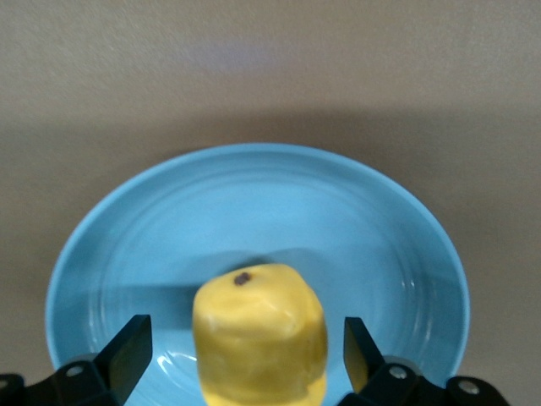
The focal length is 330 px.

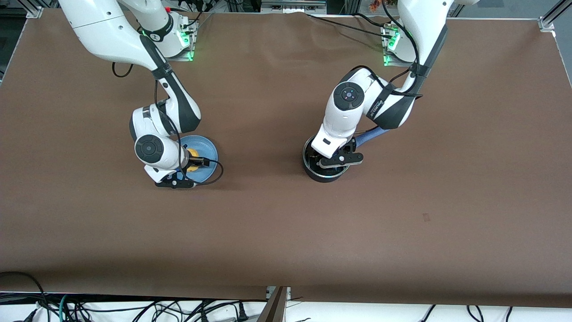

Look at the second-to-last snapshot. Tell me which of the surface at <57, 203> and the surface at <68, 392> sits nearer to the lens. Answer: surface at <68, 392>
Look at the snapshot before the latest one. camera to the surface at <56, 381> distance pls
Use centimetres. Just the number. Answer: 10.1
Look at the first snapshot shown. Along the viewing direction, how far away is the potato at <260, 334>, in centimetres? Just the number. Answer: 13.6
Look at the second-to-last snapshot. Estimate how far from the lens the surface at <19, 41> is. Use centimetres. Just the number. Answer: 13.2
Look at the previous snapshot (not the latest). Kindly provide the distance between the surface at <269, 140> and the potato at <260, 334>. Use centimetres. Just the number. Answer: 8.4
